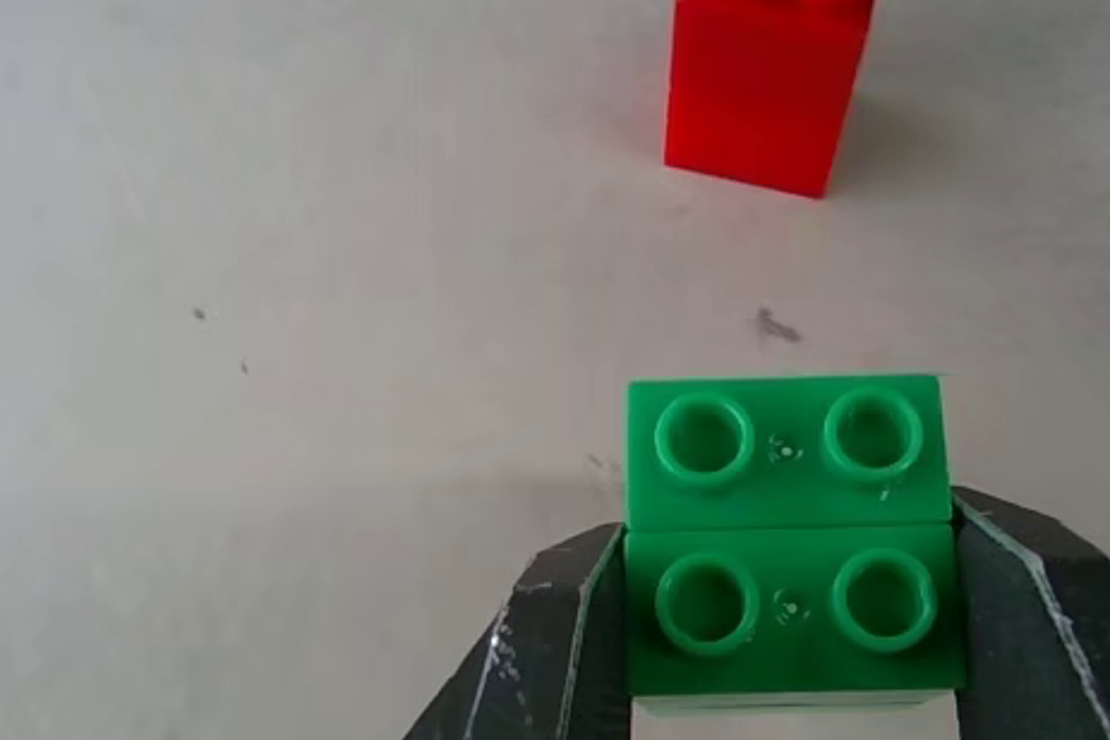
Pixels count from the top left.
The longest measurement of the green cube at (833, 449) is around 3.2cm.
Side to side, the width of the green cube at (833, 449) is about 1.5cm.
